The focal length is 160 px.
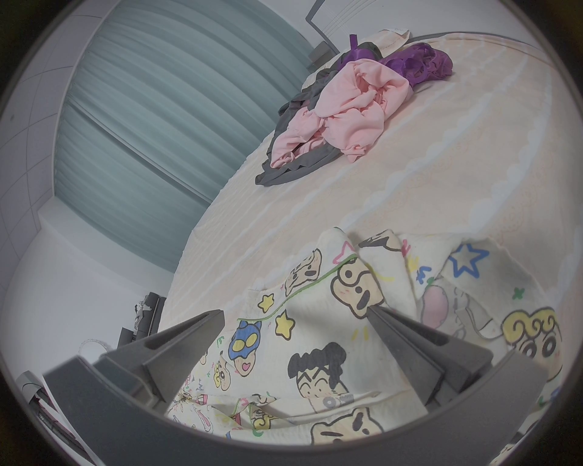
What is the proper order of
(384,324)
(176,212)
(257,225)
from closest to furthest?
1. (384,324)
2. (257,225)
3. (176,212)

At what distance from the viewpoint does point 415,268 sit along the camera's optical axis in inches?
2.83

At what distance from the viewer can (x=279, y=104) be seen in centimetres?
110.5

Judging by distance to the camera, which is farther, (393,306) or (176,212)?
(176,212)

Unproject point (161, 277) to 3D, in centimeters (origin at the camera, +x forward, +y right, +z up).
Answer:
(195.2, -201.8, -69.0)

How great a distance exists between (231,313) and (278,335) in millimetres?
132

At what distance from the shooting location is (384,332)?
63 millimetres

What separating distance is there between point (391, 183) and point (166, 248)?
2428mm

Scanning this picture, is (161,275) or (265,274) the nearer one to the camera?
(265,274)

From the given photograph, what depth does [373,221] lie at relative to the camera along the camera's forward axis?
5.13 inches

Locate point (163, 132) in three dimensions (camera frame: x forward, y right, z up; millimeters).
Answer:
(1018, -1156, 911)

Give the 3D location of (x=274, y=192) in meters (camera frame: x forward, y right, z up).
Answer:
(0.327, -0.035, 0.086)

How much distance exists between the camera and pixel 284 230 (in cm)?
22.6

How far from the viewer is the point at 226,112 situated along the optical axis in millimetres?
1062

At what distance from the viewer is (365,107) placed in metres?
0.171

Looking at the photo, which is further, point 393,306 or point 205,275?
point 205,275

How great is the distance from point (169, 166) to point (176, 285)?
47.25 inches

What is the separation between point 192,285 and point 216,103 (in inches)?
55.07

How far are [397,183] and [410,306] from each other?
0.370 ft

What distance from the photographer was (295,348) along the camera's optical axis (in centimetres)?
10.1

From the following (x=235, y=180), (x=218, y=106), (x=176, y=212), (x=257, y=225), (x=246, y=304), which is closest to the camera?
(x=246, y=304)

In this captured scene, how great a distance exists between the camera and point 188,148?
1.175 m

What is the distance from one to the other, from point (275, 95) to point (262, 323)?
1545 mm
